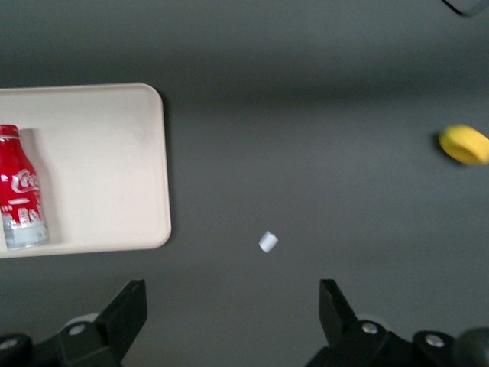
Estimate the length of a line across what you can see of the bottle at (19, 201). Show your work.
Physical span ≈ 19.0 cm
Edges: (6, 124), (28, 246)
Span in pixels = √((28 − 6)² + (246 − 124)²) = 124 px
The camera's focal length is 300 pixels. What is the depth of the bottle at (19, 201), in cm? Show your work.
Depth = focal length × physical span / span in pixels = 300 × 19.0 / 124 = 46.0 cm
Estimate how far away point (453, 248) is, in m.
0.539
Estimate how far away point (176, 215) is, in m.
0.500
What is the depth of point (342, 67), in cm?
50.7
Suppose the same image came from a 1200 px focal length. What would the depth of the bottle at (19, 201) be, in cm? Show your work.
Depth = focal length × physical span / span in pixels = 1200 × 19.0 / 124 = 183.9 cm
